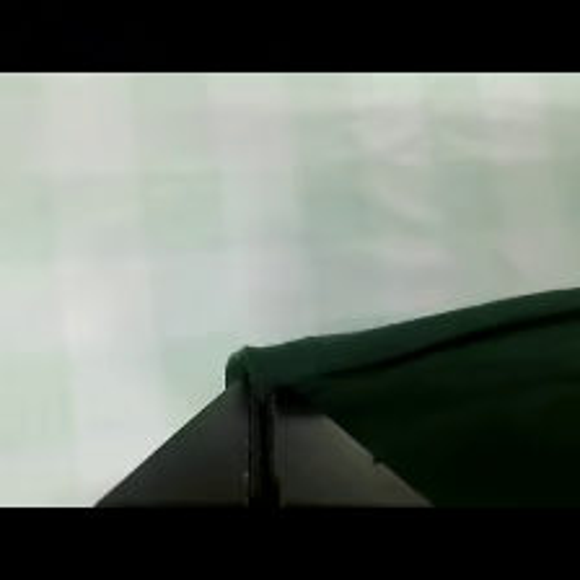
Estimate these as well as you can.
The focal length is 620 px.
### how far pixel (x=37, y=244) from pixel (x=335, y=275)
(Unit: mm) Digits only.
142

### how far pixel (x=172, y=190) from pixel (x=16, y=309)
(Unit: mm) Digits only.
90

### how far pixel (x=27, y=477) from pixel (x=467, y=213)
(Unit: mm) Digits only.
255

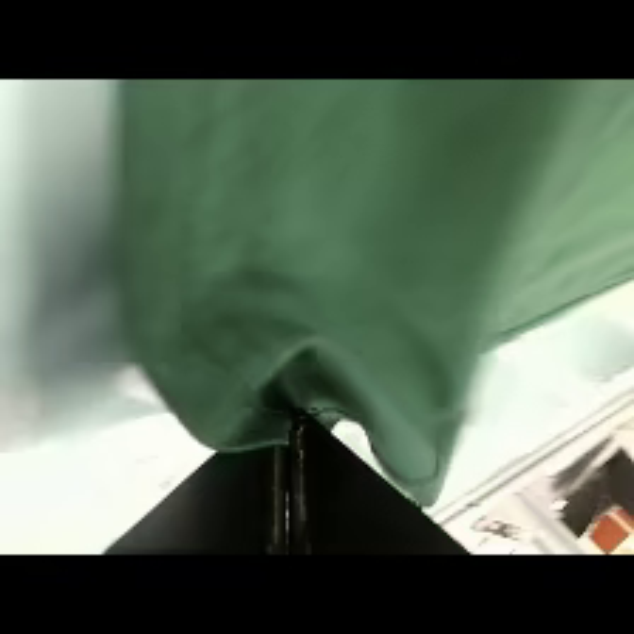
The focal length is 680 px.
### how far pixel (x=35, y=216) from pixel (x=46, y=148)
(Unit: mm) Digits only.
12

